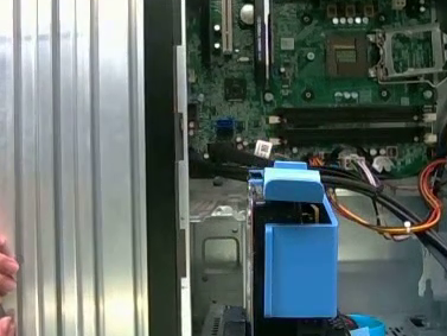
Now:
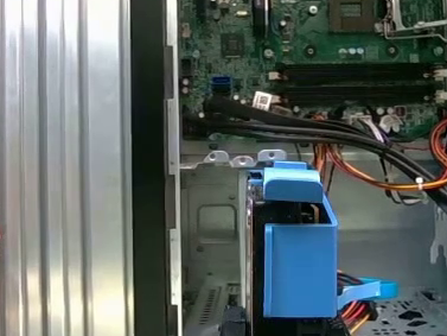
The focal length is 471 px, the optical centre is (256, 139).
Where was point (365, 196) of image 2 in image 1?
[359, 230]
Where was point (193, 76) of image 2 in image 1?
[198, 118]
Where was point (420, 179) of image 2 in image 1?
[408, 223]
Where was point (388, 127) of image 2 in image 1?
[380, 167]
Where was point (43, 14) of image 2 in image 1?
[57, 58]
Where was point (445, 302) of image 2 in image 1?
[433, 328]
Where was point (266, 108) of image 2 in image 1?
[266, 156]
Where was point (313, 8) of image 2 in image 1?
[311, 55]
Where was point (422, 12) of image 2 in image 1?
[413, 57]
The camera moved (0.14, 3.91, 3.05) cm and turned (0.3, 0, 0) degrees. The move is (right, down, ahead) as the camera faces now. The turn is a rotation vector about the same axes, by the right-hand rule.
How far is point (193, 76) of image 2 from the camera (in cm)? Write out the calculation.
Same point in image 1: (198, 118)
Lens distortion: small
Corrected for the turn = (198, 118) rotated by (-0.3, 0, 0) degrees = (198, 120)
Shift in y = 120 - 76 = 44 px
Pixels from centre = 120 - 139 = -19 px
Depth = (focal length * move down - pixels from centre * move ahead) / shift = (471 * 3.91 - (-19) * 3.05) / 44 = (1841.61 - (-57.95)) / 44 = 1899.56 / 44 = 43.2 cm
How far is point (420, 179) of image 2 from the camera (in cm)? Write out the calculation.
Same point in image 1: (408, 223)
Lens distortion: small
Corrected for the turn = (408, 223) rotated by (-0.3, 0, 0) degrees = (408, 226)
Shift in y = 226 - 179 = 47 px
Pixels from centre = 226 - 139 = 87 px
Depth = (focal length * move down - pixels from centre * move ahead) / shift = (471 * 3.91 - 87 * 3.05) / 47 = (1841.61 - 265.35) / 47 = 1576.26 / 47 = 33.5 cm
